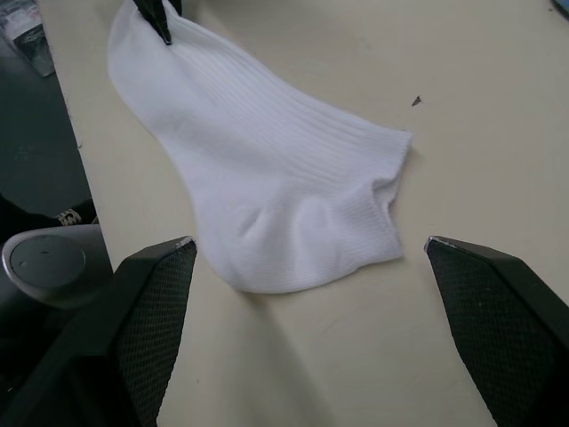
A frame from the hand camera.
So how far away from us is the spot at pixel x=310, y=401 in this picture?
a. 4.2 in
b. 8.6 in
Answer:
a.
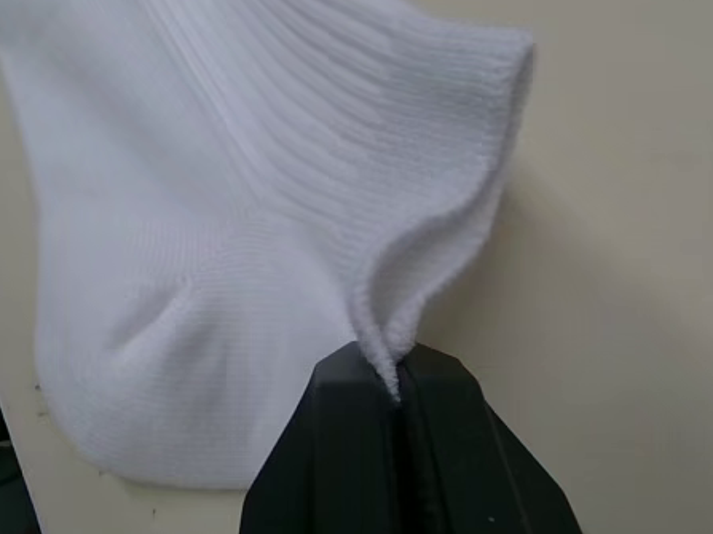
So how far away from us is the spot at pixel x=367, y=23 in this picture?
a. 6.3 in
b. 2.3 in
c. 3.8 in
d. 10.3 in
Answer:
c.
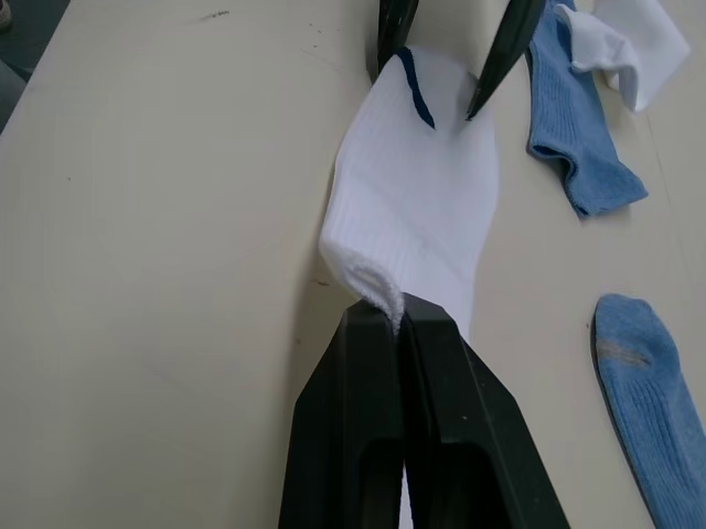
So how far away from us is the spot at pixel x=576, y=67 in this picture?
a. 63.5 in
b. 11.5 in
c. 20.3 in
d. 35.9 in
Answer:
b.
